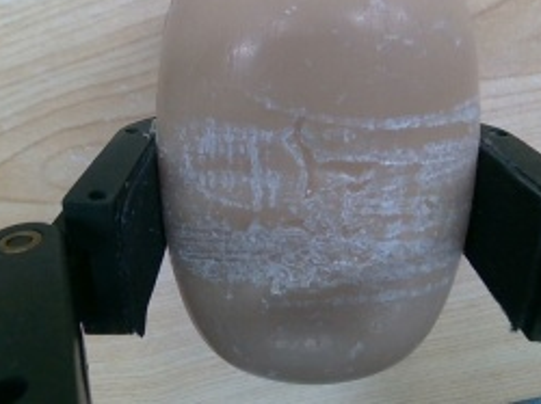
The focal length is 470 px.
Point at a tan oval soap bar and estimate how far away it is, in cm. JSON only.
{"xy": [317, 98], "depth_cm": 6.2}
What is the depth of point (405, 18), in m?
0.06
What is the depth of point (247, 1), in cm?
6.3
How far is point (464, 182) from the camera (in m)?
0.07
